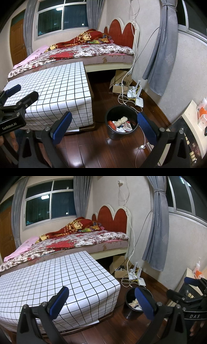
[INFO] line length the dark wood floor at <98, 149> to the black bin at <121, 121> (inches): 12.2
[INFO] Euclidean the grid-patterned table at <52, 90>–point <117, 33> (inches): 56.7
[INFO] the black bin at <121, 121> distance to camera (inches): 22.5
[INFO] farther object (the grid-patterned table at <52, 90> | the dark wood floor at <98, 149>): dark wood floor
[INFO] real distance point <92, 34> to point <123, 97> (inches): 54.4
[INFO] point <67, 63> camera depth (inches): 30.2
[INFO] measured depth of point <92, 34> (inches): 53.0
[INFO] greater camera distance (point <89, 63>, point <117, 33>): point <117, 33>
